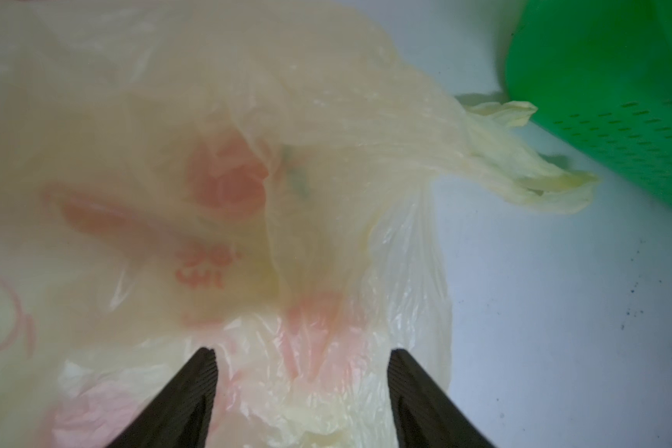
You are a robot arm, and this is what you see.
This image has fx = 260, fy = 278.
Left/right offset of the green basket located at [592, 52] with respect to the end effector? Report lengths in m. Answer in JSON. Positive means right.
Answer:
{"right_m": 0.135}
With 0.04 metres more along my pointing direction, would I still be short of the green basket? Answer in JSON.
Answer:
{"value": true}
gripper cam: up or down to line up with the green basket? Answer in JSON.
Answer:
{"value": "up"}
